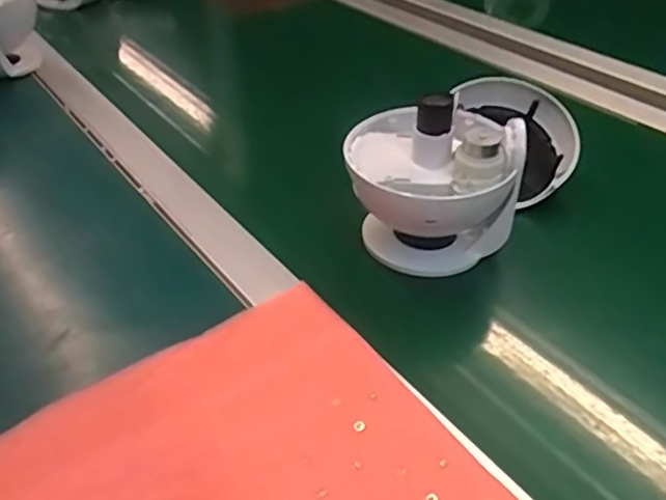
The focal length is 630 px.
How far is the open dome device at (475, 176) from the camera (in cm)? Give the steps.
Opposite edges: (361, 225), (580, 150)
True size ≈ 17.9 cm
Apparent size = √((580 - 361)² + (225 - 150)²) = 231 px
Distance from the camera = focal length × true size / apparent size = 630 × 17.9 / 231 = 48.8 cm
